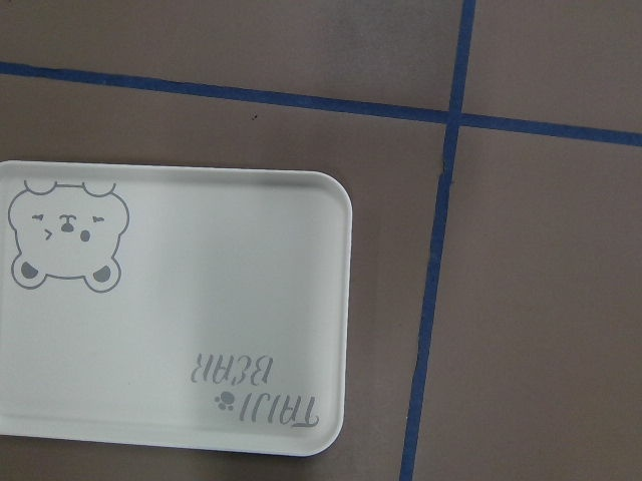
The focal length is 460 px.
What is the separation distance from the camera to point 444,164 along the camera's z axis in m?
0.372

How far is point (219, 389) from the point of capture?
377mm

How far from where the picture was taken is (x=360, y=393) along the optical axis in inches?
14.61

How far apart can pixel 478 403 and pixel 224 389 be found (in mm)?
204

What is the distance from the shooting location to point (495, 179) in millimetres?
370

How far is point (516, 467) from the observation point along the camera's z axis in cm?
36.6

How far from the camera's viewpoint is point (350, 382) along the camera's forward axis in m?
0.372

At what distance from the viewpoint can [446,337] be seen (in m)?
0.370

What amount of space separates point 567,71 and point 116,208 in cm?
38.0

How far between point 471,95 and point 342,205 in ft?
0.447

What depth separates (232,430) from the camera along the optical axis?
376 mm

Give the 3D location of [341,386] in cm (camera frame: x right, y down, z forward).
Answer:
(1.5, 11.7, 36.9)

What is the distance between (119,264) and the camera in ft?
1.255

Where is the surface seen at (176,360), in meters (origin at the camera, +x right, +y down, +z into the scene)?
(-0.119, 0.099, 0.379)

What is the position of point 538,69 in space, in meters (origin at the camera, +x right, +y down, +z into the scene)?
(0.172, -0.135, 0.369)

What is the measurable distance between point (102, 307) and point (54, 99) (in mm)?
179

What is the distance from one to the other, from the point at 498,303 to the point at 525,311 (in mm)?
22

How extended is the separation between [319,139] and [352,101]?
0.134 feet
